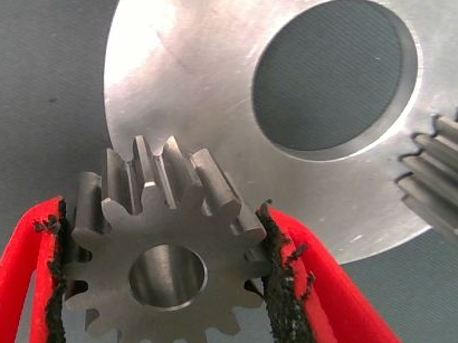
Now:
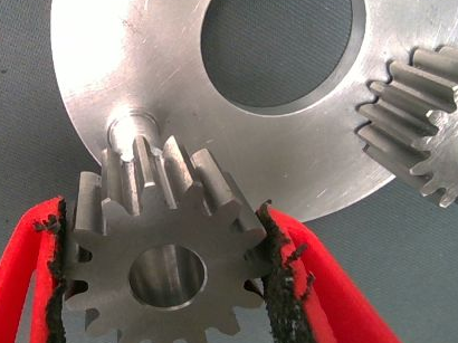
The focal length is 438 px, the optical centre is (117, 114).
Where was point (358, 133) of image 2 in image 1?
[398, 183]
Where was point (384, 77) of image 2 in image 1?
[430, 131]
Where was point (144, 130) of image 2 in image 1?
hidden
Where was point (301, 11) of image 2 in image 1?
[351, 60]
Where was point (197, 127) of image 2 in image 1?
[239, 168]
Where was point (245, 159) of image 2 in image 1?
[283, 201]
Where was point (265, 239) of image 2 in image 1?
on the gripper
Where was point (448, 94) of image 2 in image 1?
out of view
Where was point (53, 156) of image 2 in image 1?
hidden
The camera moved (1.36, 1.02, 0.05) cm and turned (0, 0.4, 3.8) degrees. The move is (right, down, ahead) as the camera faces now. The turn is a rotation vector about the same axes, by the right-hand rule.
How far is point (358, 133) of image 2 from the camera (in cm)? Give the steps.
Match in image 1: (398, 183)
Lens distortion: small
With the camera's turn undone = (398, 183) rotated by (0, -0.4, -3.8) degrees = (398, 164)
Disparity in x = 398 - 358 = 40 px
Pixels from centre = 398 - 117 = 281 px
Depth = (focal length · move right - pixels from centre · move ahead) / disparity = (438 · 1.36 - 281 · 0.05) / 40 = (595.68 - 14.05) / 40 = 581.63 / 40 = 14.5 cm
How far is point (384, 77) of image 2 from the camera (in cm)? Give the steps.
Match in image 1: (430, 131)
Lens distortion: small
With the camera's turn undone = (430, 131) rotated by (0, -0.4, -3.8) degrees = (426, 110)
Disparity in x = 426 - 384 = 42 px
Pixels from centre = 426 - 117 = 309 px
Depth = (focal length · move right - pixels from centre · move ahead) / disparity = (438 · 1.36 - 309 · 0.05) / 42 = (595.68 - 15.45) / 42 = 580.23 / 42 = 13.8 cm
